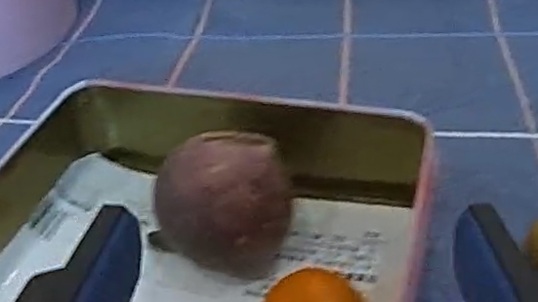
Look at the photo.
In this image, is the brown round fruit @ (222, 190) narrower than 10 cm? Yes
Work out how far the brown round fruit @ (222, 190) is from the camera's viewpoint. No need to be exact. 18 cm
